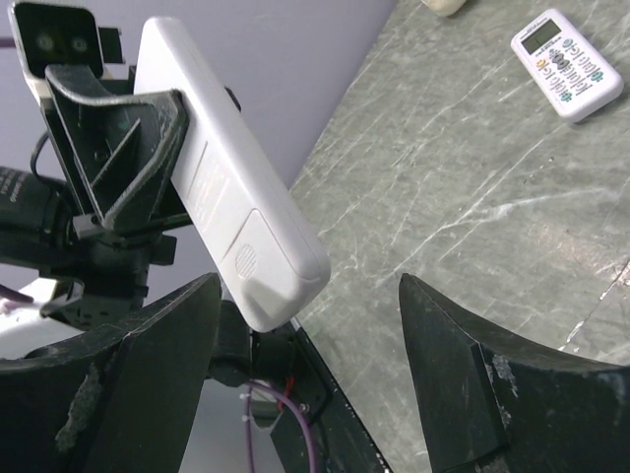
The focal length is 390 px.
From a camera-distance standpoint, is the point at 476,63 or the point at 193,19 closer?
the point at 476,63

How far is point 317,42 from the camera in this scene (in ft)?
2.15

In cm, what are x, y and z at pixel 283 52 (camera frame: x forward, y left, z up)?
(64.1, 6.5, 30.2)

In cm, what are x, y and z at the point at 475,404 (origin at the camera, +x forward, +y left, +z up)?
(7.3, -2.9, -3.2)

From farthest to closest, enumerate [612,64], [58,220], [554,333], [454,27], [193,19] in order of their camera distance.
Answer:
[193,19] > [454,27] > [612,64] > [554,333] > [58,220]

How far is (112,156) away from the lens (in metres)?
0.18

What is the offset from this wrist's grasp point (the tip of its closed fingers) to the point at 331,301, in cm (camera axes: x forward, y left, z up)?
(36.6, -1.7, -7.0)

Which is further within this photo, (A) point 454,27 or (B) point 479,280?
(A) point 454,27

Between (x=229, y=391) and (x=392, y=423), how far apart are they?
0.33 metres

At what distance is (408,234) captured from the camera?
0.45 meters

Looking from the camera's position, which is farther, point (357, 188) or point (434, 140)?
point (357, 188)

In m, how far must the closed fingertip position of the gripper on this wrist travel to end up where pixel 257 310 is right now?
0.02

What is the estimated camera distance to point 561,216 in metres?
0.33

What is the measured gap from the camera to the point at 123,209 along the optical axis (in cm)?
17.8

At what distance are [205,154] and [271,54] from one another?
555 millimetres

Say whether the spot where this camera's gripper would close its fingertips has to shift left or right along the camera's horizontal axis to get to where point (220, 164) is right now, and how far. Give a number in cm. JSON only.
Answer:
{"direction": "left", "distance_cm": 3.2}

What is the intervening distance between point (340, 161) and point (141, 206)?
17.90 inches

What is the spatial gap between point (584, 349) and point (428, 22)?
0.48m

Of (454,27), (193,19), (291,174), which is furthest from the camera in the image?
(291,174)

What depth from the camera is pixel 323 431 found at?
44.5cm

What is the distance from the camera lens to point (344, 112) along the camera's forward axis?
0.65 meters

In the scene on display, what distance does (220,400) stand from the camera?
0.64m

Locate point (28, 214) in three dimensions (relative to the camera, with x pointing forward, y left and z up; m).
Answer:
(0.249, 0.191, 0.013)

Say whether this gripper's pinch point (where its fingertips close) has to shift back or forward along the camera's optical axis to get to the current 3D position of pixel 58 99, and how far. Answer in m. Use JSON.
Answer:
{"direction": "forward", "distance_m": 0.055}

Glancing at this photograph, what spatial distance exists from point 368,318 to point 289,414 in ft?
0.54

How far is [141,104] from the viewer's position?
16.3cm

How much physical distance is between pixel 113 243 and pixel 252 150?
0.550ft
